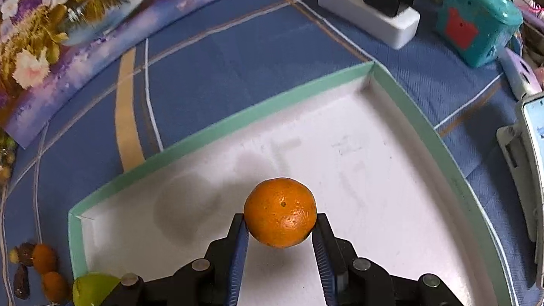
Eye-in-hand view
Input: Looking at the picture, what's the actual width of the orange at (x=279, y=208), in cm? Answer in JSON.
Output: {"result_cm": 3.4}
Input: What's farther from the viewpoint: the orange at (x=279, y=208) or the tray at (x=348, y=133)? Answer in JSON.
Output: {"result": "tray"}
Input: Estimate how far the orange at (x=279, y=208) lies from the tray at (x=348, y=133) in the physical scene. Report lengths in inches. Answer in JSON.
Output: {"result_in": 3.5}
